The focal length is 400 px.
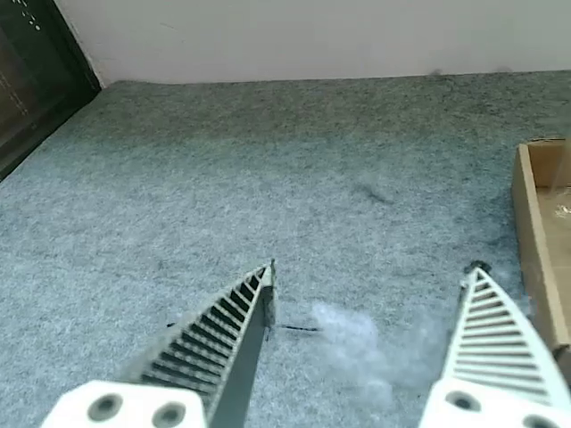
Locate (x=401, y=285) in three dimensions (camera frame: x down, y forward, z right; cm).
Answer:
(4.8, 26.6, 7.7)

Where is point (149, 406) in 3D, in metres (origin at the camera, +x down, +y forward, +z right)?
(0.035, 0.073, -0.024)

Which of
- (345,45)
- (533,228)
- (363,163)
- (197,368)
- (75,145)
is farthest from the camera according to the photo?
(75,145)

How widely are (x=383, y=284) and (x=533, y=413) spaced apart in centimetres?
20.2

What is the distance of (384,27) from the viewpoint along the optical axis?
0.410m

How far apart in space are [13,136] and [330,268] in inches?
17.36

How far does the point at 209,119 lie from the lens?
458 millimetres

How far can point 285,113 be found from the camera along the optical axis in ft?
1.428

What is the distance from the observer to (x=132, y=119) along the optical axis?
490 mm

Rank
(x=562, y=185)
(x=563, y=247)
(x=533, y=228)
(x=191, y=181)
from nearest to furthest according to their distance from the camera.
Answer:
(x=533, y=228) → (x=563, y=247) → (x=562, y=185) → (x=191, y=181)

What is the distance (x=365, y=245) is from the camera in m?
0.295

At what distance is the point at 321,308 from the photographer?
0.267 m

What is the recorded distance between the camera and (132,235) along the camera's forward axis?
0.353m

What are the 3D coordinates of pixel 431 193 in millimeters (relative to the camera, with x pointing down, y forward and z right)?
(-16, 317, 115)

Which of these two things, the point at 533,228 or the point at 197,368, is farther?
the point at 533,228

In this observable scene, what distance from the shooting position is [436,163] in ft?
1.106

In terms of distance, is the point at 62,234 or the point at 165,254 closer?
the point at 165,254

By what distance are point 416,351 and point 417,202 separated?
0.120 m

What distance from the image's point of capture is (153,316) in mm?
290

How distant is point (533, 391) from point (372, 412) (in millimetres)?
161

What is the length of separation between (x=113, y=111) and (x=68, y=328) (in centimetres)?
31.0

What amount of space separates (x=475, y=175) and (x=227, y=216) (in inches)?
8.03

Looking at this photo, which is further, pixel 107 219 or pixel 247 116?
pixel 247 116
